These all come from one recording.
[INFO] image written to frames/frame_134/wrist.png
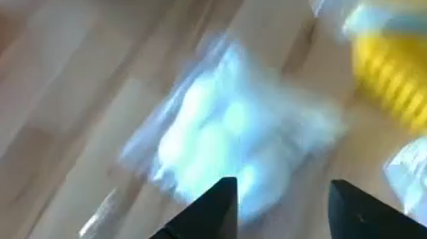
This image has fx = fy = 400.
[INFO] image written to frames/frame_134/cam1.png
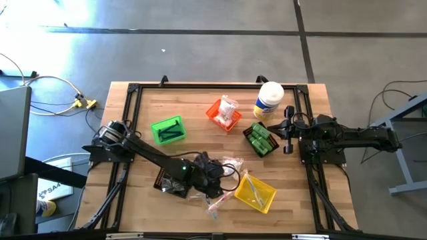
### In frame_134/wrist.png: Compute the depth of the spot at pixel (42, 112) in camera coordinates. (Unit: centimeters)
25.8

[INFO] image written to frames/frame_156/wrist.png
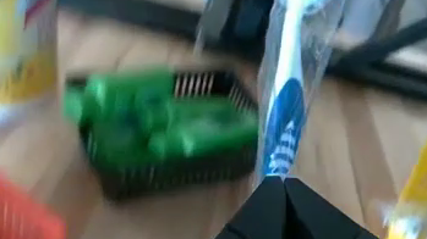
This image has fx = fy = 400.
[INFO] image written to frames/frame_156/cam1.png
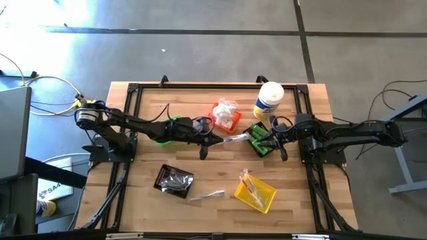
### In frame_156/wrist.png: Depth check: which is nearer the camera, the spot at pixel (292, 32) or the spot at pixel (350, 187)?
spot at pixel (292, 32)

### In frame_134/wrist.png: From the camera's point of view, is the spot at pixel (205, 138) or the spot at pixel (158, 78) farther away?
spot at pixel (158, 78)

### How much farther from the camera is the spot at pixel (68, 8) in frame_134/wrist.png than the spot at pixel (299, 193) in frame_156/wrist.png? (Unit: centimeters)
19.7

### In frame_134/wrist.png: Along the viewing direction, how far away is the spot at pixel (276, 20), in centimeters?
26.9

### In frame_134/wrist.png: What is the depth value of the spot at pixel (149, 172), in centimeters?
23.4

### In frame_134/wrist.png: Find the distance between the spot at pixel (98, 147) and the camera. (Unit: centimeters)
24.4

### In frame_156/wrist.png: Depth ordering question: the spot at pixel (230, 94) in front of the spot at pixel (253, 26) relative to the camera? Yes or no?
Yes

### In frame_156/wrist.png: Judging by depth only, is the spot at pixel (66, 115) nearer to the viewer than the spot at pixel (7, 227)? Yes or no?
No

